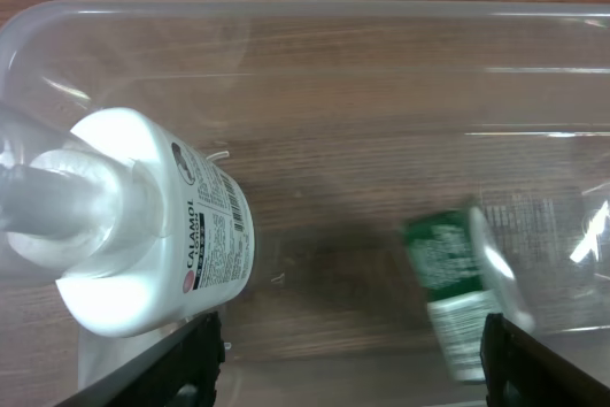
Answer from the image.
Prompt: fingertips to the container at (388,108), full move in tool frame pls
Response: right 0.020 m, up 0.026 m, forward 0.143 m

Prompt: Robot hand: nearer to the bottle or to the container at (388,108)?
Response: the bottle

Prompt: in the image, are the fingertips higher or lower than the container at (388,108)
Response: lower

